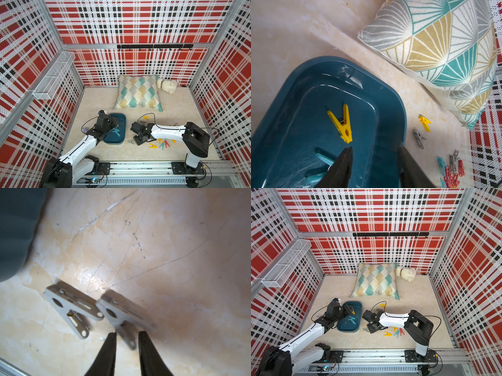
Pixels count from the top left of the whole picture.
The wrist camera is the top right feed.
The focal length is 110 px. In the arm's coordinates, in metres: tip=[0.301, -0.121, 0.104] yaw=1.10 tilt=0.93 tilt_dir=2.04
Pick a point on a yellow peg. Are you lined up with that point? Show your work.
Yellow peg: pixel (343, 125)
Spot straight below the gripper: (338, 139)
Gap right in the image ≈ 0.001 m
Gap up in the image ≈ 0.020 m
Image right, in the arm's axes = (cos(yaw), sin(yaw)) = (cos(1.10), sin(1.10)) = (0.454, 0.891)
Image up, in the arm's axes = (-sin(yaw), cos(yaw)) = (-0.891, 0.454)
Move = gap right × image right + gap up × image up = 0.001 × (0.454, 0.891) + 0.020 × (-0.891, 0.454) = (-0.017, 0.010) m
Target = tip + move = (0.301, -0.121) + (-0.017, 0.010) = (0.284, -0.111) m
Distance to move = √((-0.017)² + 0.010²) = 0.01972 m
Lined up (within 0.02 m)? 0.01972 < 0.02, so yes
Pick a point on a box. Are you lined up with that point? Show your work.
Box: pixel (403, 113)
Spot straight below the gripper: (338, 139)
Gap right in the image ≈ 0.080 m
Gap up in the image ≈ 0.036 m
Image right, in the arm's axes = (cos(yaw), sin(yaw)) = (cos(1.10), sin(1.10)) = (0.454, 0.891)
Image up, in the arm's axes = (-sin(yaw), cos(yaw)) = (-0.891, 0.454)
Move = gap right × image right + gap up × image up = 0.080 × (0.454, 0.891) + 0.036 × (-0.891, 0.454) = (0.004, 0.088) m
Target = tip + move = (0.301, -0.121) + (0.004, 0.088) = (0.305, -0.033) m
Distance to move = √(0.004² + 0.088²) = 0.088 m
Lined up (within 0.02 m)? 0.088 ≥ 0.02, so no
